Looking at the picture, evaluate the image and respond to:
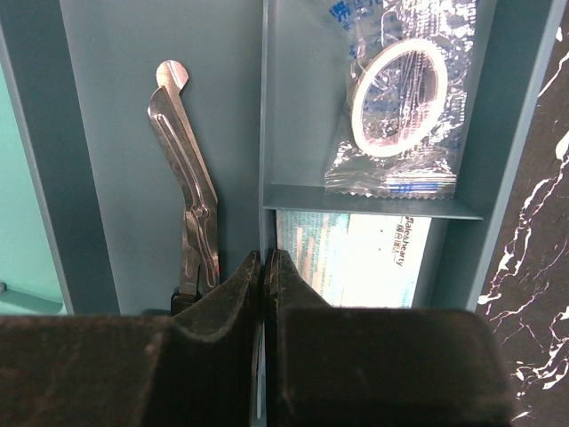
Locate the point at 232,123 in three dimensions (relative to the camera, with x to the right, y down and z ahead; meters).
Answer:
(-0.019, -0.033, 0.124)

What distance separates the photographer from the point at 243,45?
115 millimetres

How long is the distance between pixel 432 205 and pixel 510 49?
52 mm

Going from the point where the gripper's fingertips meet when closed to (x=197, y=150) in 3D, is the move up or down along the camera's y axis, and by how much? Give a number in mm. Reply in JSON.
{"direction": "up", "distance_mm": 40}

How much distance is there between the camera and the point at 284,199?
12.0 centimetres

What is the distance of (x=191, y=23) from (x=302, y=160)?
0.058 metres

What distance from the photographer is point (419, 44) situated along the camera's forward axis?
0.105m

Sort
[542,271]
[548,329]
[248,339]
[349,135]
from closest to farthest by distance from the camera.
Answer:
[248,339] < [349,135] < [542,271] < [548,329]

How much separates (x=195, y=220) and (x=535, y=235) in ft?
0.916

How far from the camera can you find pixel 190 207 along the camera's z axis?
132mm

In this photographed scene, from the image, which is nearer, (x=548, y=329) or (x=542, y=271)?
(x=542, y=271)

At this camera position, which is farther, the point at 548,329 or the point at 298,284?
the point at 548,329

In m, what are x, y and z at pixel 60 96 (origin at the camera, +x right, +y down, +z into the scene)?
(-0.075, -0.040, 0.115)

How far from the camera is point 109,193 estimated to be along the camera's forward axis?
5.37 inches

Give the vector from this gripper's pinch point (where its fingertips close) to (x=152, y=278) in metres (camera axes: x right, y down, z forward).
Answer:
(-0.049, 0.010, 0.002)

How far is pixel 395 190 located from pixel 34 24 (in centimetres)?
12.5

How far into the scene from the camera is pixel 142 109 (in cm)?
12.4

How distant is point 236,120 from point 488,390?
0.365 feet

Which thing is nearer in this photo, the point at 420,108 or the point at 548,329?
the point at 420,108

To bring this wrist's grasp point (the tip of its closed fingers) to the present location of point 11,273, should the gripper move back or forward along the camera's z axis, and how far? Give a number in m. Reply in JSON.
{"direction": "forward", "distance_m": 0.051}

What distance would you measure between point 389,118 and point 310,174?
0.106 ft

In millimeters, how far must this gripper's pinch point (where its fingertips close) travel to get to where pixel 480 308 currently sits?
248

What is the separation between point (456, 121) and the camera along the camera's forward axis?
11.6 cm

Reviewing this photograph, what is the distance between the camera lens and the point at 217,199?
133 mm

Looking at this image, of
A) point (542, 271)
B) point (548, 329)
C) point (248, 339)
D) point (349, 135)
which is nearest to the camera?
point (248, 339)

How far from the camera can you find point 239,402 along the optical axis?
0.250ft

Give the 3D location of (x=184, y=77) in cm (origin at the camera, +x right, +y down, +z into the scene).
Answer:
(-3.4, -4.7, 11.8)
